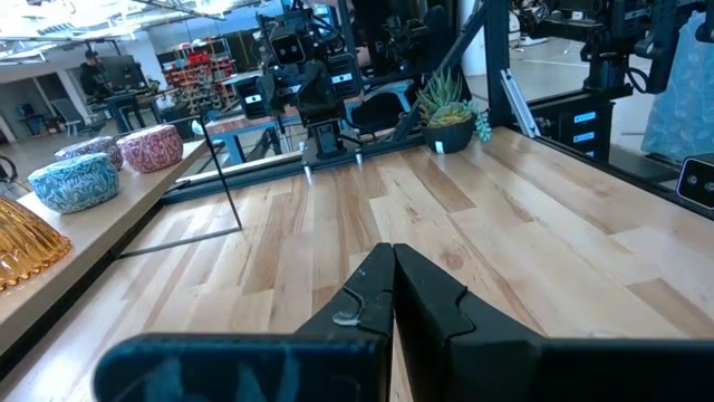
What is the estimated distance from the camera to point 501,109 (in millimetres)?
747

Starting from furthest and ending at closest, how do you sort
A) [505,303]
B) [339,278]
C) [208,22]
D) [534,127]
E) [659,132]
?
[208,22] → [659,132] → [534,127] → [339,278] → [505,303]

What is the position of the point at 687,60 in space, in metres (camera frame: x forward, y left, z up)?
(2.054, -1.882, 0.827)

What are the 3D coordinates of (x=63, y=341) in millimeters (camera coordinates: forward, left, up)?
(403, 334, -153)

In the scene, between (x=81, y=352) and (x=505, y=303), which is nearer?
(x=505, y=303)

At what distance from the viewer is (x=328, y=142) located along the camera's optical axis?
0.741 m

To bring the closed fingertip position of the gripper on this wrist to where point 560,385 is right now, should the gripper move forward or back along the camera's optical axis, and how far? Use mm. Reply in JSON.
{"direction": "back", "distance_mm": 73}

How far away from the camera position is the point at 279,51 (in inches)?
21.34

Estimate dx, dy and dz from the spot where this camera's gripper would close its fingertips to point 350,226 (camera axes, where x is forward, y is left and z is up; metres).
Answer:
(0.394, 0.022, -0.010)

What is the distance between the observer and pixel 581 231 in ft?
1.259

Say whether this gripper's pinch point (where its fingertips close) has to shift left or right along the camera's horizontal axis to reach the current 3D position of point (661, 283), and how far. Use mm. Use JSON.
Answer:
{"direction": "right", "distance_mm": 242}

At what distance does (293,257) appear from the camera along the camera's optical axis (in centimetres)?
46.1

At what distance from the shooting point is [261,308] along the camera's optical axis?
1.254ft

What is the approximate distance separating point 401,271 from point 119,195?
0.348 m

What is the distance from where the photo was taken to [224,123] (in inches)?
70.89

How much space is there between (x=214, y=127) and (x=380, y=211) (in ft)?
5.012

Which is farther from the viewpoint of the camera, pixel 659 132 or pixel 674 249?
pixel 659 132

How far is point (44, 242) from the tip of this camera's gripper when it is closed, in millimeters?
243

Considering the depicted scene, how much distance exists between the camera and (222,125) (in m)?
1.795

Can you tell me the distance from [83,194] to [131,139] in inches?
3.91

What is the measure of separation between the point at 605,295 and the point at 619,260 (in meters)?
0.054

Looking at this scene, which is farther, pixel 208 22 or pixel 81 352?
pixel 208 22

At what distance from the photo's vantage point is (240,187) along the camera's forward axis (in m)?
0.764

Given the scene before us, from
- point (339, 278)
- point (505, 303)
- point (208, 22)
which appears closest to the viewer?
point (505, 303)

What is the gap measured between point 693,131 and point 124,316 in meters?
2.936

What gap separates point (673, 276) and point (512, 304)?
13.5cm

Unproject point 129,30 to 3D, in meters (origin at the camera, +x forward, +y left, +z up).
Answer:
(3.780, 2.426, 1.843)
